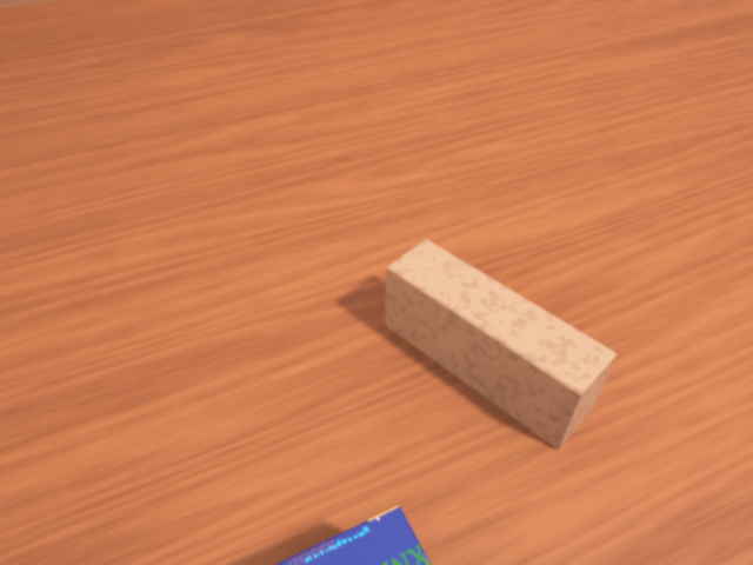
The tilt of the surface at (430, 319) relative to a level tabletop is 90 deg.
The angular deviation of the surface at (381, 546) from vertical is 90 deg.
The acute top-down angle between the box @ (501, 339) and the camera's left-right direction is 44 deg.
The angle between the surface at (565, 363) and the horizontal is 0 deg.
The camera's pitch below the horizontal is 45 deg.
